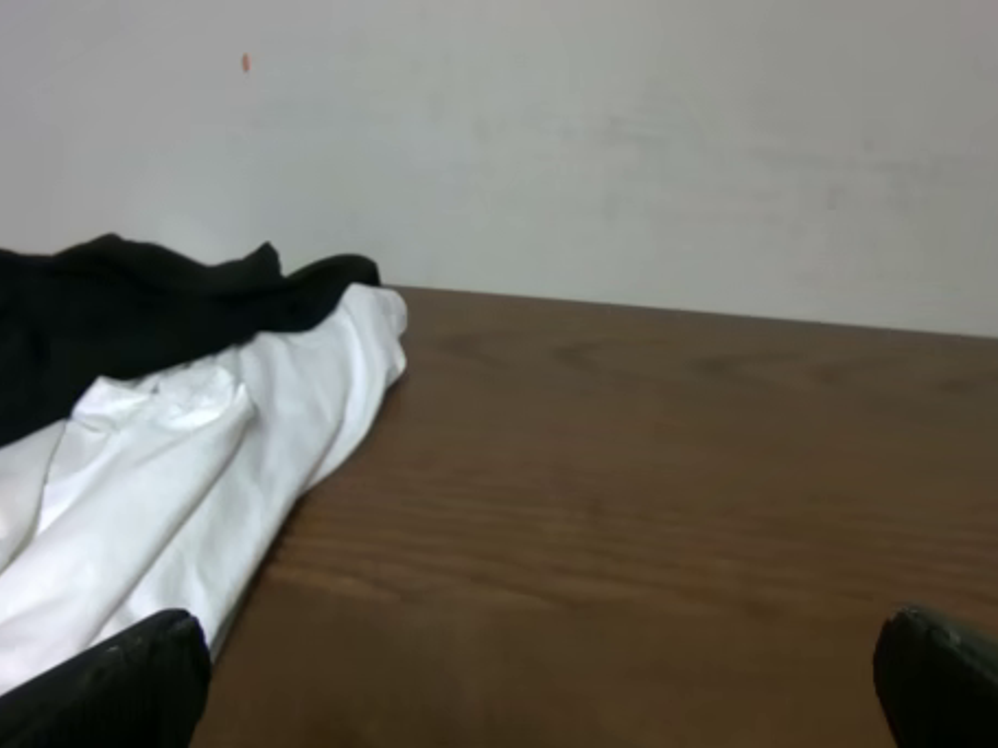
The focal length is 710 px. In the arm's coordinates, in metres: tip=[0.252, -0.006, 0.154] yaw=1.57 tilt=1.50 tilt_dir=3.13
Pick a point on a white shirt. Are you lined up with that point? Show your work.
White shirt: at (128, 504)
Where the gripper would land, going straight down: below the picture
Gap right in the picture ≈ -0.156 m
Gap up in the picture ≈ 0.161 m
Picture right, in the arm's axes = (cos(yaw), sin(yaw)) = (cos(1.57), sin(1.57)) = (0.001, 1.000)
Picture up, in the arm's axes = (-sin(yaw), cos(yaw)) = (-1.000, 0.001)
Move = gap right × picture right + gap up × picture up = -0.156 × (0.001, 1.000) + 0.161 × (-1.000, 0.001) = (-0.161, -0.156) m
Target = tip + move = (0.252, -0.006) + (-0.161, -0.156) = (0.091, -0.162) m
Length of the move = √((-0.161)² + (-0.156)²) = 0.224 m
Lined up (within 0.02 m)? 0.224 ≥ 0.02, so no
